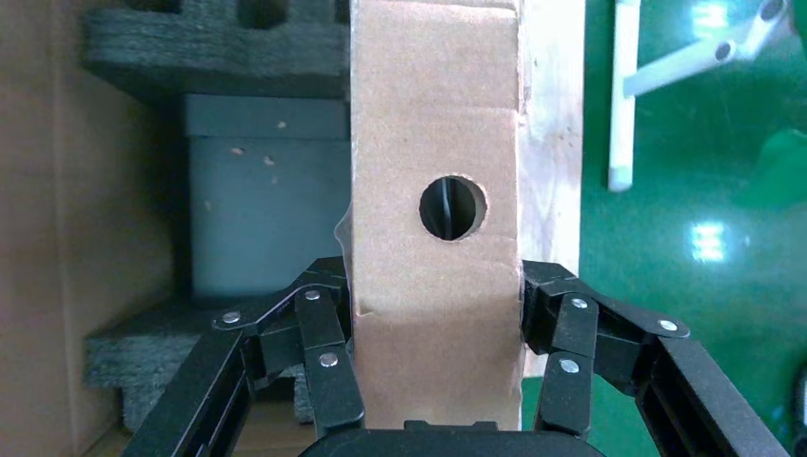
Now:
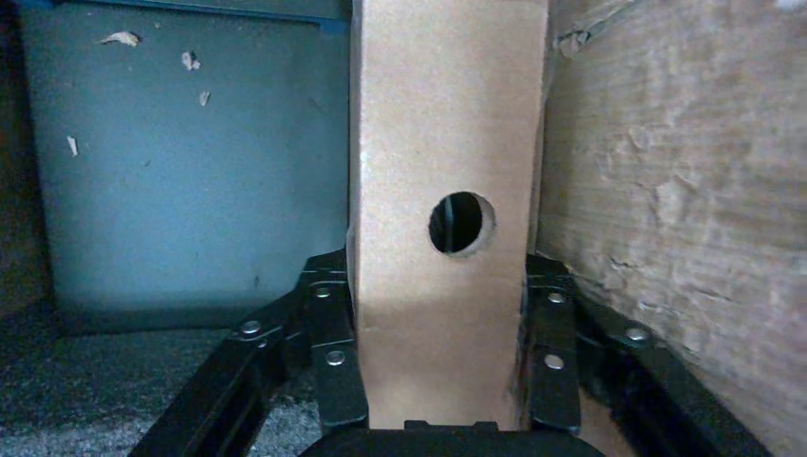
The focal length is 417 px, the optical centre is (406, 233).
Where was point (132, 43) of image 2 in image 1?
[240, 153]
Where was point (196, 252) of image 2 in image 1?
[268, 263]
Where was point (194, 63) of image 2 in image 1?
[271, 162]
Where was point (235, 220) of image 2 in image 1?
[290, 245]
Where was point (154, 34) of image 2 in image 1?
[250, 148]
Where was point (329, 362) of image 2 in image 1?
on the gripper
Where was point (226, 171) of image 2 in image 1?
[286, 218]
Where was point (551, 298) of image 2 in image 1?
on the gripper
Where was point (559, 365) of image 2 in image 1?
on the gripper
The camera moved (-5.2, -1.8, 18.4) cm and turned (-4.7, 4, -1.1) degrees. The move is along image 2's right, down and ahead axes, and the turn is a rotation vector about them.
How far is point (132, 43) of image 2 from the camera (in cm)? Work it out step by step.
Same point in image 1: (240, 153)
Lens distortion: small
Without the rotation = (240, 153) rotated by (4.7, -4, 1.1) degrees = (203, 110)
Shift in x = 203 - 132 = 71 px
Pixels from centre = 203 - 406 = -203 px
Depth = (focal length * move right - pixels from centre * move ahead) / shift = (417 * (-5.2) - (-203) * 18.4) / 71 = (-2168.4 - (-3735.2)) / 71 = 1566.8 / 71 = 22.1 cm
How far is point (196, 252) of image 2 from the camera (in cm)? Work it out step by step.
Same point in image 1: (268, 263)
Lens distortion: small
Without the rotation = (268, 263) rotated by (4.7, -4, 1.1) degrees = (235, 226)
Shift in x = 235 - 196 = 39 px
Pixels from centre = 235 - 406 = -171 px
Depth = (focal length * move right - pixels from centre * move ahead) / shift = (417 * (-5.2) - (-171) * 18.4) / 39 = (-2168.4 - (-3146.4)) / 39 = 978 / 39 = 25.1 cm
